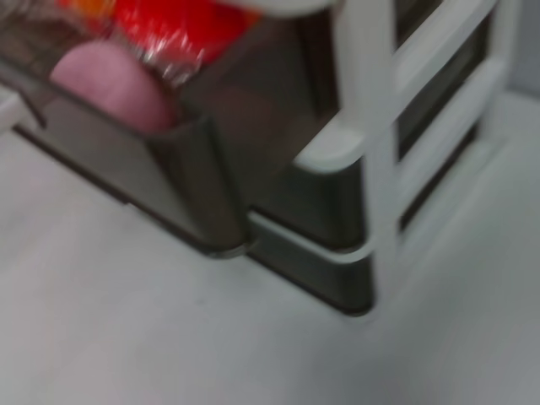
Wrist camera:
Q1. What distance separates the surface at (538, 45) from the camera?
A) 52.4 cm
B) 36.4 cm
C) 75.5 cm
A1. A)

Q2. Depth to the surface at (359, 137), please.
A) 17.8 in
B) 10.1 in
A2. B)

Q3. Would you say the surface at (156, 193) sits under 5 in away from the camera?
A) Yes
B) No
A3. B)

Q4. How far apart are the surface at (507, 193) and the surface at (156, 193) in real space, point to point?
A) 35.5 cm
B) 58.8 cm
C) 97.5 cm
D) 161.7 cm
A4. A)

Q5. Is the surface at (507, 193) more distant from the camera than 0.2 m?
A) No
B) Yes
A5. B)

